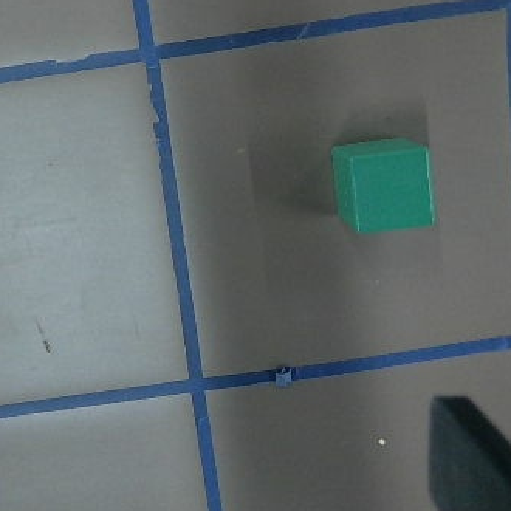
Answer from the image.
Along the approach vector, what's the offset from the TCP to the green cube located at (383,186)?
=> 283 millimetres.
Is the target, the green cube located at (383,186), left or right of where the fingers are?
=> Right.
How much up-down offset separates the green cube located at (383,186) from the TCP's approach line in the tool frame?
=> Up 9 millimetres.
